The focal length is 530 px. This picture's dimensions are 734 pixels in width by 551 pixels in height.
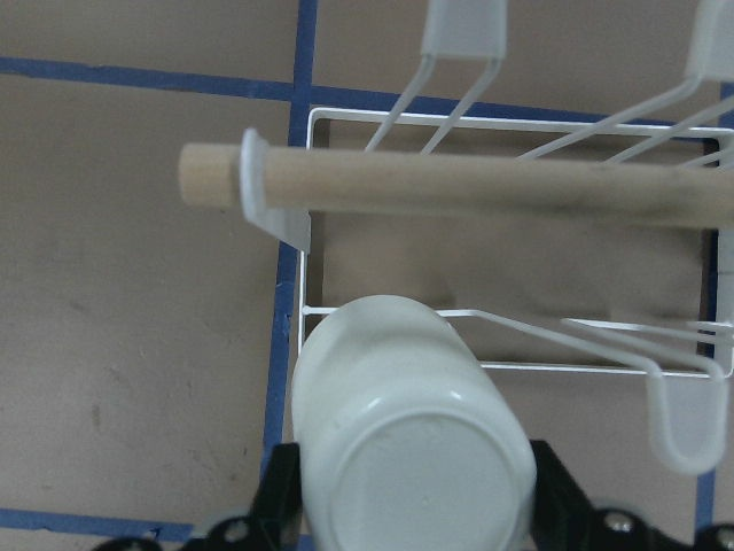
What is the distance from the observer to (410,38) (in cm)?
29.0

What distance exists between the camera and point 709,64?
0.133m

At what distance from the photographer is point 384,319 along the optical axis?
0.183 m

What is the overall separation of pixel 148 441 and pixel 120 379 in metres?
0.036

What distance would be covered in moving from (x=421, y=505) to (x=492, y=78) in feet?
0.764

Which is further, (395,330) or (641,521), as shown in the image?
(395,330)

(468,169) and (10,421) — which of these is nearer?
(468,169)

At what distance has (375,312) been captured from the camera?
0.630 feet

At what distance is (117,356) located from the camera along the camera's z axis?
28.4 cm

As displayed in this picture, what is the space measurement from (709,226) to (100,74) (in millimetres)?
293

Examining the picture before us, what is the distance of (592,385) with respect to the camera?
11.43 inches

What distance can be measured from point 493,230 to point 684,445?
171 mm

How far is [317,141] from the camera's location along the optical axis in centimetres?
28.8

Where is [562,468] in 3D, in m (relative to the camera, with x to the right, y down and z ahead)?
(0.047, 0.047, 0.131)

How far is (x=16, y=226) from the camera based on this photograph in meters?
0.283

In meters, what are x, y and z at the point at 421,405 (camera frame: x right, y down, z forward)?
(0.013, 0.032, 0.130)

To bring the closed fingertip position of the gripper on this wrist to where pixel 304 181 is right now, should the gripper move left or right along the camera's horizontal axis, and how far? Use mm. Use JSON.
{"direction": "left", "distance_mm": 25}

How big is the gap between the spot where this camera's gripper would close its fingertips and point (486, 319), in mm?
143

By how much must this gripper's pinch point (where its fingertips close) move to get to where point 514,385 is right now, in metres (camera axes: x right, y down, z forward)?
(0.067, 0.002, 0.129)

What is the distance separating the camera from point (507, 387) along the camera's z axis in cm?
28.9

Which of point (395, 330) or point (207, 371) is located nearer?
point (395, 330)

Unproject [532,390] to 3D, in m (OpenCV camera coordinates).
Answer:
(0.089, 0.063, 0.290)

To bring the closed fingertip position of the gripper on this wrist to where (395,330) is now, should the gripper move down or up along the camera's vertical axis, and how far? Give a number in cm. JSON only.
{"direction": "up", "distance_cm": 4.0}

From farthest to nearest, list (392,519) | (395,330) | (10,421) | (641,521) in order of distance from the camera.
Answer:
(10,421) → (395,330) → (392,519) → (641,521)

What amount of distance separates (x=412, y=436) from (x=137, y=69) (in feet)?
0.837

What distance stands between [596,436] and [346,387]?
20.5 cm

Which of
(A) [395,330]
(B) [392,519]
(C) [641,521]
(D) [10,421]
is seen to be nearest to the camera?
(C) [641,521]
